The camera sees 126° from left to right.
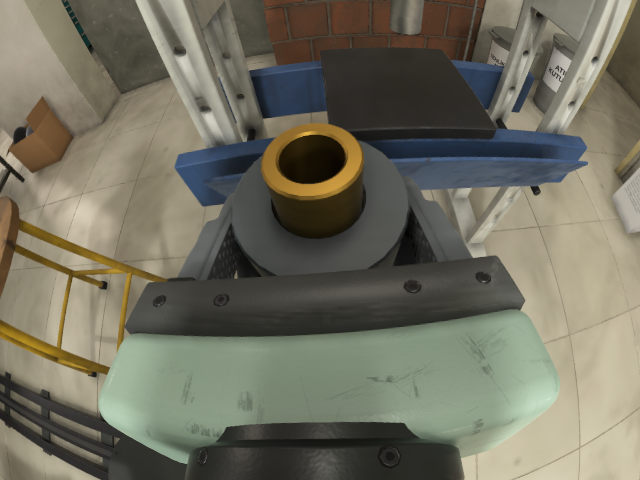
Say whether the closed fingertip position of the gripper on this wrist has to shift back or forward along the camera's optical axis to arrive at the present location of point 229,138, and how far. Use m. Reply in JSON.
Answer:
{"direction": "forward", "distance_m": 0.252}

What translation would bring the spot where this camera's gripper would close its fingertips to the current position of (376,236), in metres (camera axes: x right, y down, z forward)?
(0.023, 0.022, -0.043)

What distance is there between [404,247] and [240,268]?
0.094 meters

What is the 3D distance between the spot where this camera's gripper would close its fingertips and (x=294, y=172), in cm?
3.7

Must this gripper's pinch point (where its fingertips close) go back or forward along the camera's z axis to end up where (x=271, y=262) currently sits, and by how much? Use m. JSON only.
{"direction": "back", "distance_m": 0.044}

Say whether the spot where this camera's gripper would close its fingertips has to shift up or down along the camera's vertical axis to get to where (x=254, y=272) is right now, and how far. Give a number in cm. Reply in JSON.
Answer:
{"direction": "down", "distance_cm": 4.2}

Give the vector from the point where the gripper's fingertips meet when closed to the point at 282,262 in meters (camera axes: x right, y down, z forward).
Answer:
(-0.016, 0.033, -0.044)

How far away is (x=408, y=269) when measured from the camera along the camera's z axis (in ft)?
0.250

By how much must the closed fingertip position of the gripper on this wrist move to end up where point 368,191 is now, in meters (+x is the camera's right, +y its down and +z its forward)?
(0.021, 0.001, -0.032)

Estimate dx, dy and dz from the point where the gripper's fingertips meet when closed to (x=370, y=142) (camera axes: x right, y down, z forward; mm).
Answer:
(72, -117, 235)

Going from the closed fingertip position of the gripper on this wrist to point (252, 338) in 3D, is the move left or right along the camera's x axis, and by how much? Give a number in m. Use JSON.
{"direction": "left", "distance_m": 0.016}

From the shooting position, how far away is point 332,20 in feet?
3.644

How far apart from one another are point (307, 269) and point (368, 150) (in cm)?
6.9

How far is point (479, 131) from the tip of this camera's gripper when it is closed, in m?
0.346

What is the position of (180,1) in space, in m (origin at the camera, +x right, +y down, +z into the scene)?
(-0.151, -0.258, 0.213)

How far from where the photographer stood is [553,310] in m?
0.725

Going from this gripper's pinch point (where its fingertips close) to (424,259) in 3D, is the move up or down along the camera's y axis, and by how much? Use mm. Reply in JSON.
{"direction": "down", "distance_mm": 31}

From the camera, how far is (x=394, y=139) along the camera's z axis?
393 millimetres

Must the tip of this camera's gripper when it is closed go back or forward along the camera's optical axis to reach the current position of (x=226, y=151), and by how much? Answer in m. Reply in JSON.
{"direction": "forward", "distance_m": 0.251}
